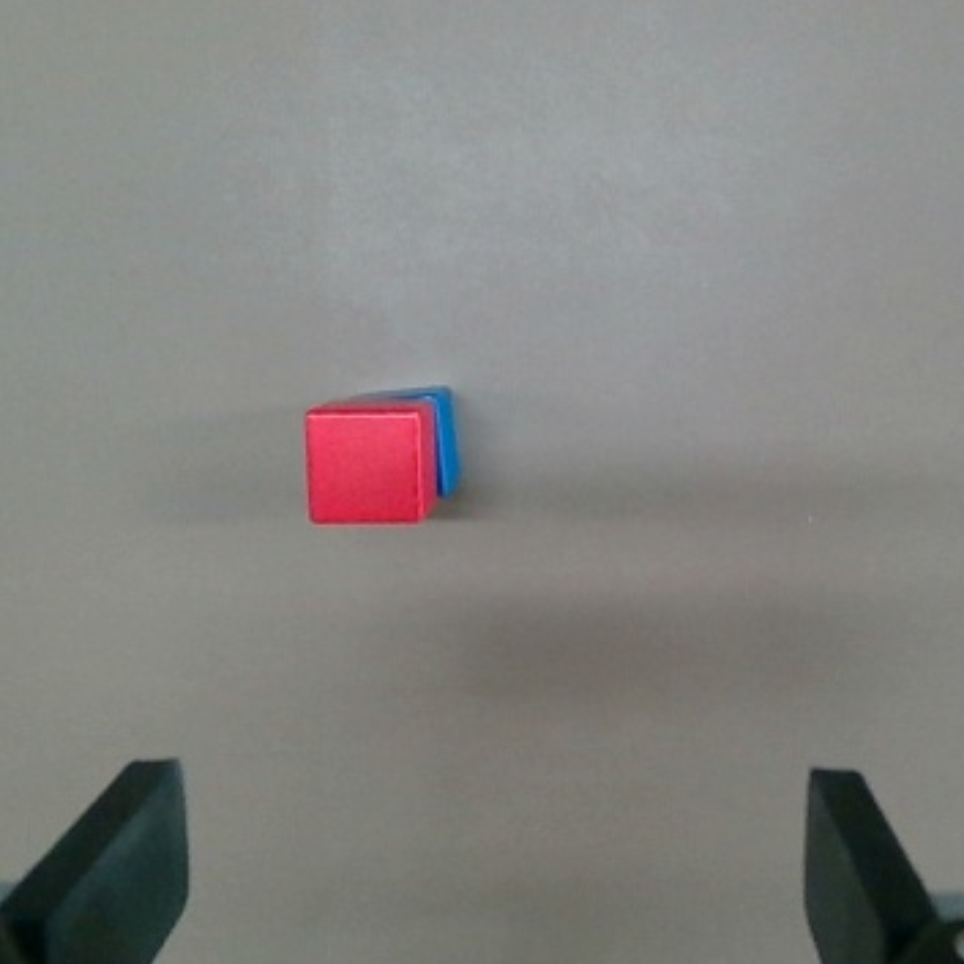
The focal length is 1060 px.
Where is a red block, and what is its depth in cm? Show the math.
Position in the image: (370, 449)
Edges: (307, 461), (435, 461)
Size in pixels = 435 − 307 = 128 px
True size ≈ 5.4 cm
Distance from the camera = focal length × true size / size in pixels = 1060 × 5.4 / 128 = 44.7 cm
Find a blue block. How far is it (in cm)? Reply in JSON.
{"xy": [449, 435], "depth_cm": 52.3}
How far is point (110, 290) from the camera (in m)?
0.537
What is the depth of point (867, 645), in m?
0.555
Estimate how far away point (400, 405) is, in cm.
46.0
